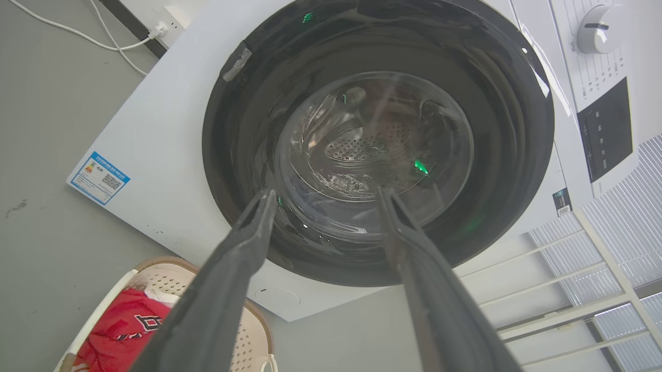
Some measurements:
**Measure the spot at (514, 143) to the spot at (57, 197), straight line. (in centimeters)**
Close to 79.2 centimeters.

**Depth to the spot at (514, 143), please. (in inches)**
Depth: 13.6 inches.

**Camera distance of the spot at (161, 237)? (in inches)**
Somewhere near 21.7 inches.

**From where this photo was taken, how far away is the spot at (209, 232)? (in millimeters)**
Close to 526 millimeters.

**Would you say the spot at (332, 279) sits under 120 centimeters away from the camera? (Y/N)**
Y

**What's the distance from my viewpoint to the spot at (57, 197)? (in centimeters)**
Somewhere near 47.0 centimeters.

